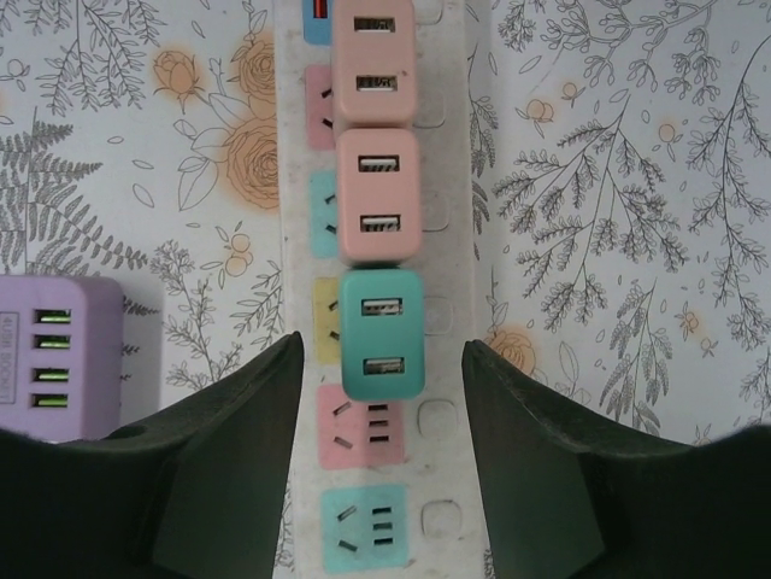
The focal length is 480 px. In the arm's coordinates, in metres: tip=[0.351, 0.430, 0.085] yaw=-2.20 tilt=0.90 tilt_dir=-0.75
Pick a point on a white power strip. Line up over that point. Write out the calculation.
White power strip: pixel (437, 471)
Going straight down, the gripper lands at: (382, 348)
Gap right in the picture ≈ 0.028 m
Gap up in the picture ≈ -0.054 m
Picture right, in the arm's axes = (cos(yaw), sin(yaw)) = (cos(-2.20), sin(-2.20)) = (-0.589, -0.808)
Picture up, in the arm's axes = (-sin(yaw), cos(yaw)) = (0.808, -0.589)
Move = gap right × picture right + gap up × picture up = 0.028 × (-0.589, -0.808) + (-0.054) × (0.808, -0.589) = (-0.060, 0.009) m
Goal = tip + move = (0.351, 0.430) + (-0.060, 0.009) = (0.291, 0.439) m
Length of the move = √((-0.060)² + 0.009²) = 0.061 m
Lined up to begin with (within 0.02 m)? 0.061 ≥ 0.02, so no
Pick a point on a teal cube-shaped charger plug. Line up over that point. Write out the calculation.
Teal cube-shaped charger plug: pixel (381, 300)
Going straight down, the gripper lands at: (382, 348)
Gap right in the picture ≈ -0.001 m
Gap up in the picture ≈ 0.015 m
Picture right, in the arm's axes = (cos(yaw), sin(yaw)) = (cos(-2.20), sin(-2.20)) = (-0.589, -0.808)
Picture up, in the arm's axes = (-sin(yaw), cos(yaw)) = (0.808, -0.589)
Move = gap right × picture right + gap up × picture up = -0.001 × (-0.589, -0.808) + 0.015 × (0.808, -0.589) = (0.013, -0.008) m
Goal = tip + move = (0.351, 0.430) + (0.013, -0.008) = (0.364, 0.422) m
Length of the move = √(0.013² + (-0.008)²) = 0.015 m
Lined up to begin with (within 0.02 m)? 0.015 < 0.02, so yes
